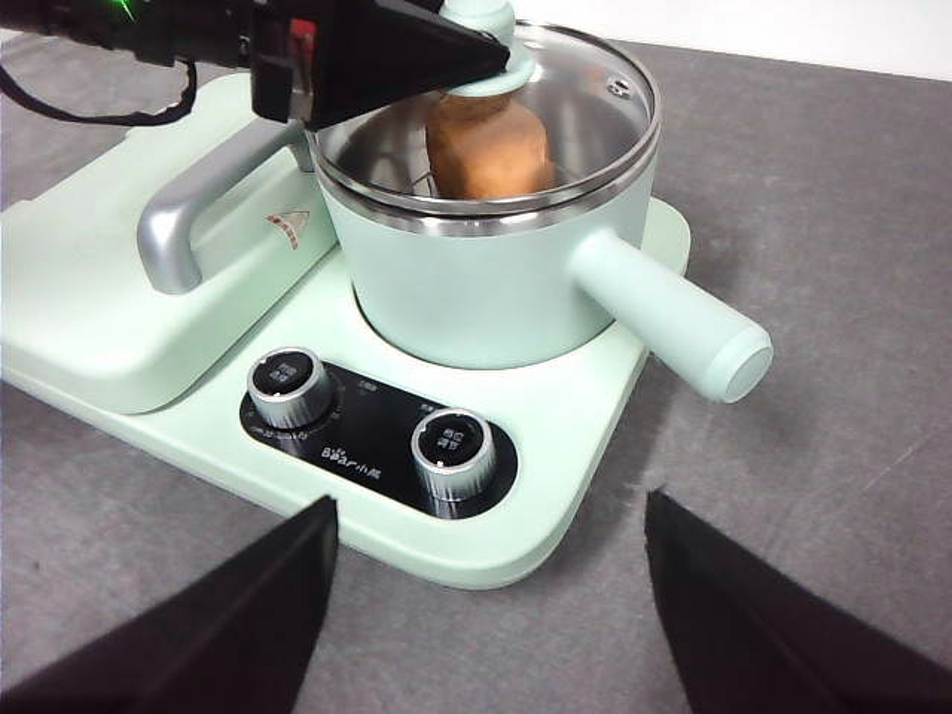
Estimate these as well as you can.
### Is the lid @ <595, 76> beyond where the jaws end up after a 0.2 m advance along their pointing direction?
yes

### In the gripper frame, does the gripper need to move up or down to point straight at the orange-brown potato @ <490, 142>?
up

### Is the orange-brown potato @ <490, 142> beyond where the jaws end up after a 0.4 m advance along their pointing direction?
no

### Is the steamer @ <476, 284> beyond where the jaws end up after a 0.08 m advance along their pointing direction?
yes

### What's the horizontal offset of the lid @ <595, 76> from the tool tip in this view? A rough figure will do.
5 cm to the right

